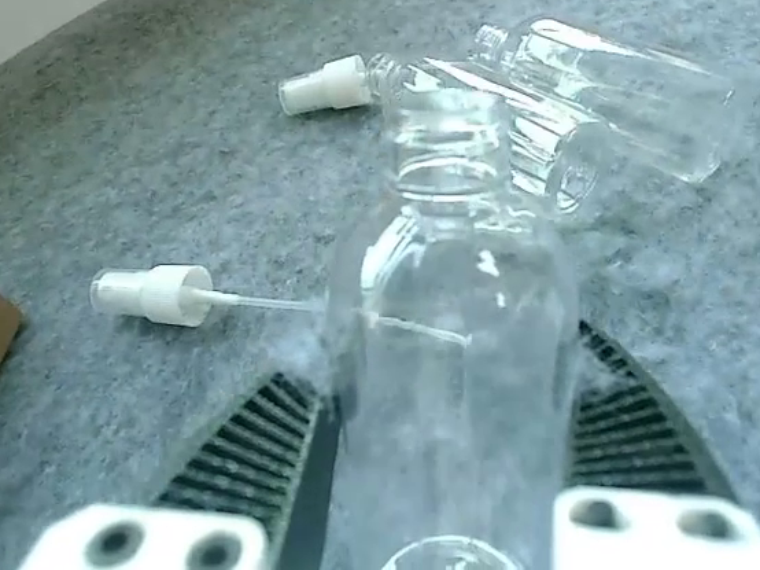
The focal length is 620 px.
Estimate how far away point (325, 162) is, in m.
0.28
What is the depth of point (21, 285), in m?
0.28
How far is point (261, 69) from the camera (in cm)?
33.9
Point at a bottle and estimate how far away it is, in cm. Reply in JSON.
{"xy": [670, 109], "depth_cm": 25.6}
